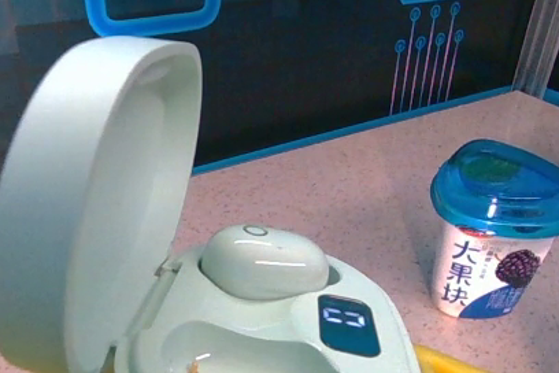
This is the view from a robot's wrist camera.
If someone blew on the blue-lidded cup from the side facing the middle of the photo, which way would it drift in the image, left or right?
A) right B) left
A) right

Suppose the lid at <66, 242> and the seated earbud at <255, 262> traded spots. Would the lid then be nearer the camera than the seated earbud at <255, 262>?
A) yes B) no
B) no

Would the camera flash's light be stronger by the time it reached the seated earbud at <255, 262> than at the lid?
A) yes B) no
B) no

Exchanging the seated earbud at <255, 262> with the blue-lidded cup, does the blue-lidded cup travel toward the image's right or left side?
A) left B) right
A) left

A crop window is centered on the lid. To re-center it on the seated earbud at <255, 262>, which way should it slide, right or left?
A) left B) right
B) right

